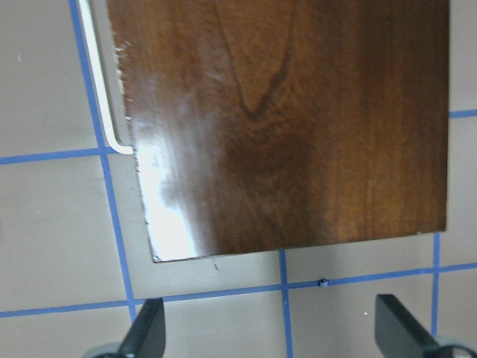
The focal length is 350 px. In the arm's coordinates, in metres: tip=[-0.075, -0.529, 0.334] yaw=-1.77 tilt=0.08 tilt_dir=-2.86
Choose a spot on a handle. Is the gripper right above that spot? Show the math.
Handle: pixel (88, 26)
Going straight down, the gripper lands at: (249, 217)
Error right in the picture ≈ -0.198 m
Error up in the picture ≈ 0.206 m
Picture right, in the arm's axes = (cos(yaw), sin(yaw)) = (cos(-1.77), sin(-1.77)) = (-0.198, -0.980)
Picture up, in the arm's axes = (-sin(yaw), cos(yaw)) = (0.980, -0.198)
Move = error right × picture right + error up × picture up = -0.198 × (-0.198, -0.980) + 0.206 × (0.980, -0.198) = (0.241, 0.153) m
Goal = tip + move = (-0.075, -0.529) + (0.241, 0.153) = (0.166, -0.376) m
Length of the move = √(0.241² + 0.153²) = 0.285 m
Lined up (within 0.02 m)? 0.285 ≥ 0.02, so no
